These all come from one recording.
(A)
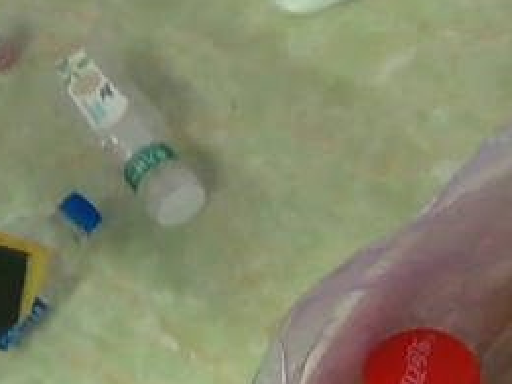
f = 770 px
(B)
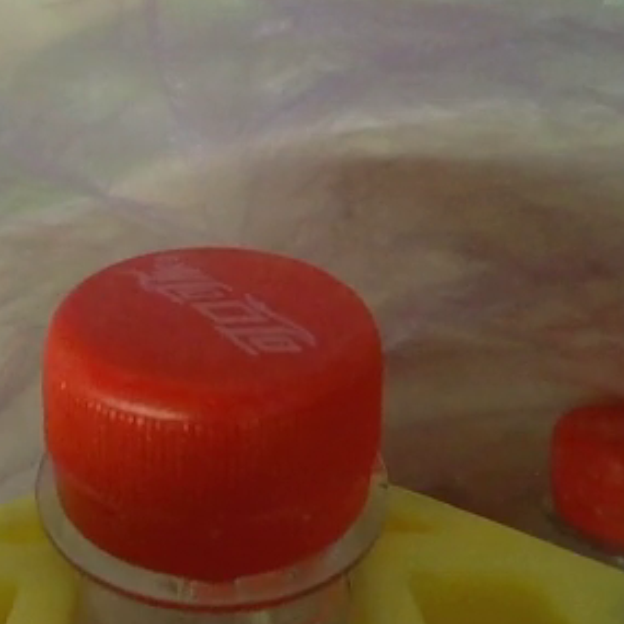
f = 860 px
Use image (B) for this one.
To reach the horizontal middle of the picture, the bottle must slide right.
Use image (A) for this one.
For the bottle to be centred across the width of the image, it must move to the right.
